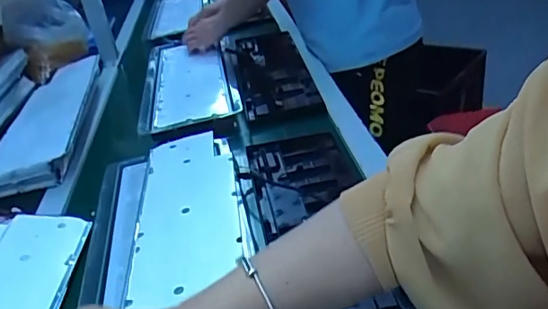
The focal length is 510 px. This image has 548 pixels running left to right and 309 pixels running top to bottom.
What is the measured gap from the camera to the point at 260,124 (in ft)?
2.662

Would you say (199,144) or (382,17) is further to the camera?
(382,17)

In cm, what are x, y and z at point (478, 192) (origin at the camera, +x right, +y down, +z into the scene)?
(11.7, 2.2, 29.0)

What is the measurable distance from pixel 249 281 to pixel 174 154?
40.7 cm

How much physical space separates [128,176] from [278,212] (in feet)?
0.737

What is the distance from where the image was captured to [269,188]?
2.093ft

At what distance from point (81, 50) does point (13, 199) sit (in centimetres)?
56.0

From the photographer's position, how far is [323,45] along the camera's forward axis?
97.7 cm

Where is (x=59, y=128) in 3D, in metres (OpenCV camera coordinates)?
(-0.354, -0.042, 0.838)

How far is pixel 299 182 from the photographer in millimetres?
655

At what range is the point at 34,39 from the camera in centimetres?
107.8

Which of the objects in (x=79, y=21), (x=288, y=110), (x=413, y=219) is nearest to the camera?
(x=413, y=219)

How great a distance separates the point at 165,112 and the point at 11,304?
0.410 m

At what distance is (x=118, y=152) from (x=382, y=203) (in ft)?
3.516

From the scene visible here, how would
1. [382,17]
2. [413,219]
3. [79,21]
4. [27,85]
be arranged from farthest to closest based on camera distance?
[79,21]
[27,85]
[382,17]
[413,219]

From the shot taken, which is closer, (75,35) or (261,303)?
(261,303)

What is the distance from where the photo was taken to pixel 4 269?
563 millimetres

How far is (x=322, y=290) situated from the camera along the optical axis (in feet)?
1.174

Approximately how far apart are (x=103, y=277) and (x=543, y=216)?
45.3 cm

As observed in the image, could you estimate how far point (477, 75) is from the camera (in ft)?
5.620

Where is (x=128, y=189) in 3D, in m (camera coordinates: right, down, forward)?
(-0.189, 0.046, 0.661)

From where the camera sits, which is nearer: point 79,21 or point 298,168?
point 298,168

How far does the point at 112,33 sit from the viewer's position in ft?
4.160
